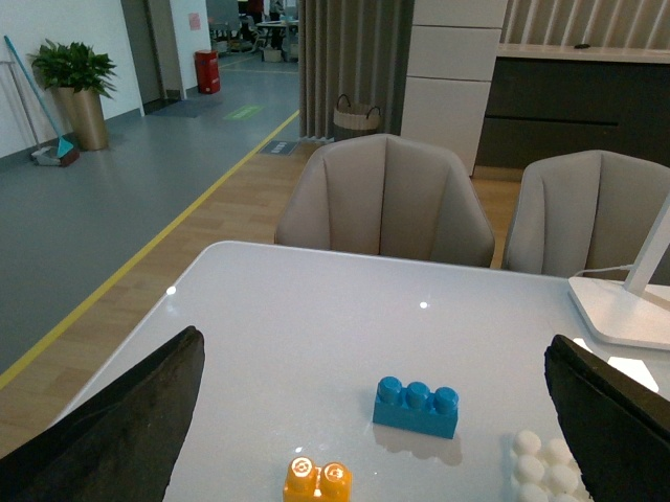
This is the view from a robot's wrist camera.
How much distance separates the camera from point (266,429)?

0.495 m

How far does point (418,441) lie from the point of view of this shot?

0.483 m

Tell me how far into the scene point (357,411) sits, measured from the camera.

0.519 m

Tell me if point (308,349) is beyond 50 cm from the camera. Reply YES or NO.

YES

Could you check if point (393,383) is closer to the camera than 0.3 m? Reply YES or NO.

NO

